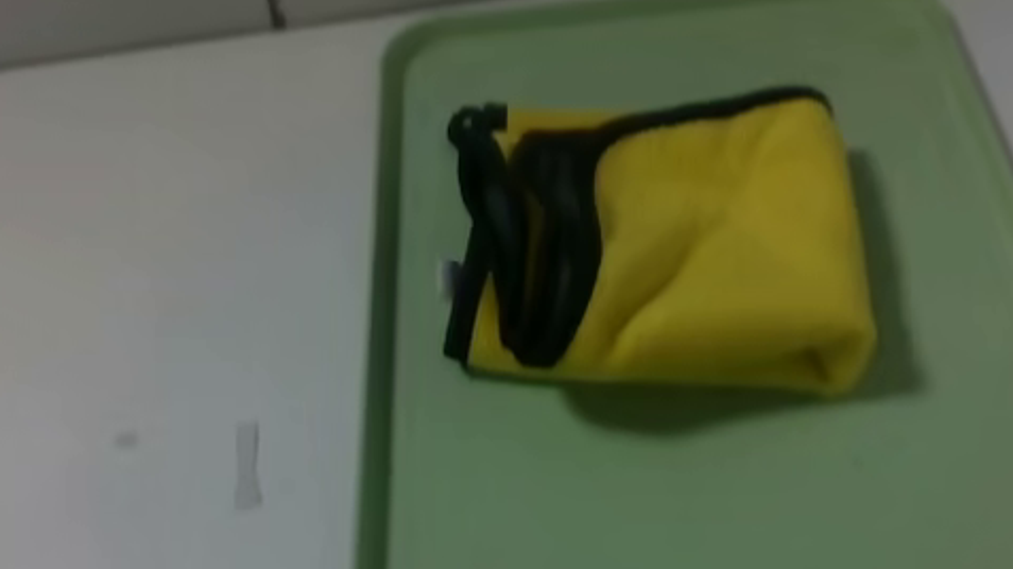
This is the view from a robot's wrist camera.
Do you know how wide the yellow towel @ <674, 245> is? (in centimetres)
That'd be about 14.6 centimetres.
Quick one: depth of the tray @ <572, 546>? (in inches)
Looks like 18.0 inches.
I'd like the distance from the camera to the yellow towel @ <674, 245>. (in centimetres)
About 48.5 centimetres from the camera.
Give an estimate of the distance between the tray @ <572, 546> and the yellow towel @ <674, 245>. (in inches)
4.8 inches or so.
